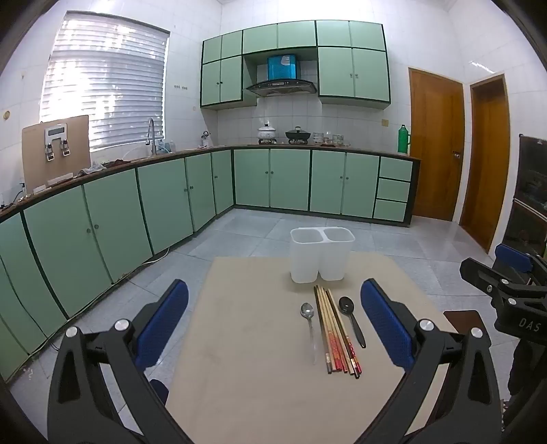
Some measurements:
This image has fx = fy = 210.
**Say how far the black spoon at (352,319) is from the beige table at (256,359). [m] Leave out the unit.**
0.21

**Estimate the true distance between the white two-compartment utensil holder at (321,254) and the metal spoon at (309,326). [m] Leave out the unit.**
0.17

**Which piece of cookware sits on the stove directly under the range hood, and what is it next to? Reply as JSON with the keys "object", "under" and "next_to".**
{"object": "dark pan", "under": "range hood", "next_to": "light-coloured pot"}

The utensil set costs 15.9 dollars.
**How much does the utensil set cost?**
The utensil set costs 15.9 dollars.

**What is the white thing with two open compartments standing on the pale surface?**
It is a two-compartment utensil holder.

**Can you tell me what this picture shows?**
It shows a robot's gripper fingers in front of a pale surface with utensils and a white container, in a kitchen with green cabinets and a grey tiled floor.

**The white two-compartment utensil holder at (321,254) is it farther from camera than the beige table at (256,359)? True or false?**
True

